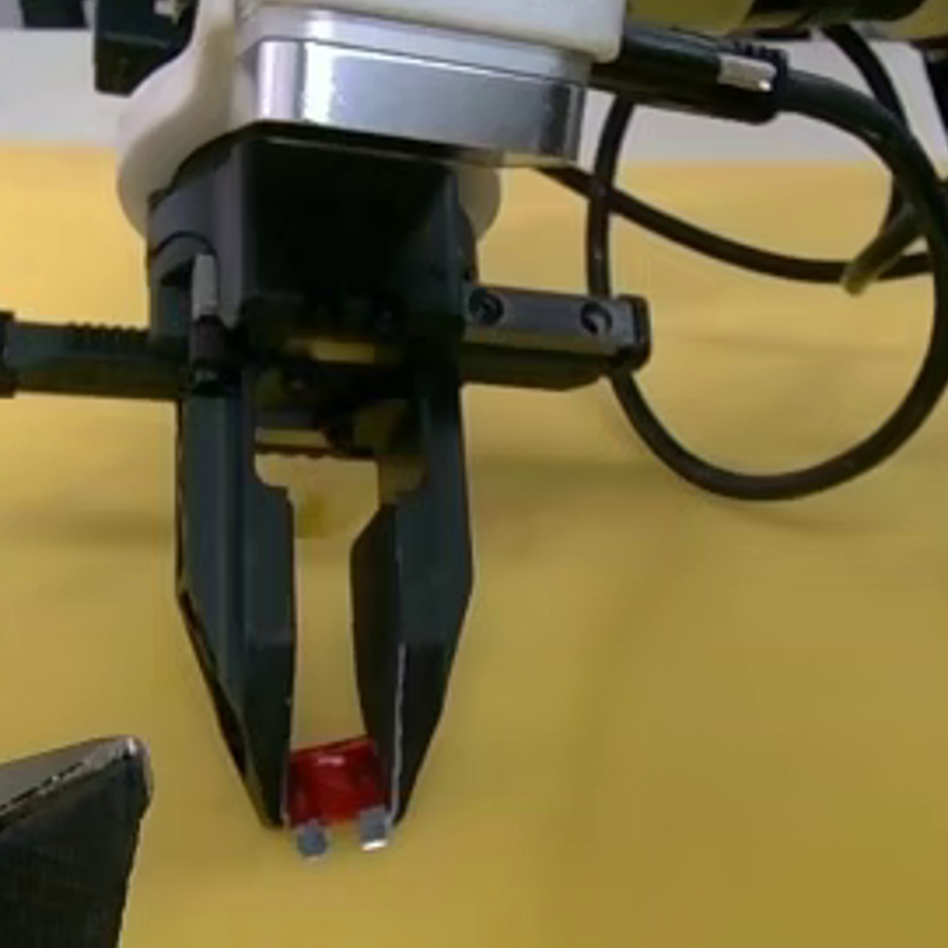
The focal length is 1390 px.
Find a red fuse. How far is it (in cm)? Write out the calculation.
Location: (334, 785)
Edge pixels: (289, 802), (383, 791)
Size in pixels = sqrt((383 - 289)**2 + (802 - 791)**2) = 95 px
Actual size ~ 1.5 cm
Depth = focal length * actual size / size in pixels = 1390 * 1.5 / 95 = 21.9 cm
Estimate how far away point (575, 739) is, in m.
0.23
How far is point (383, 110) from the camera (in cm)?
17.3
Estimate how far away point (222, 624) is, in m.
0.21
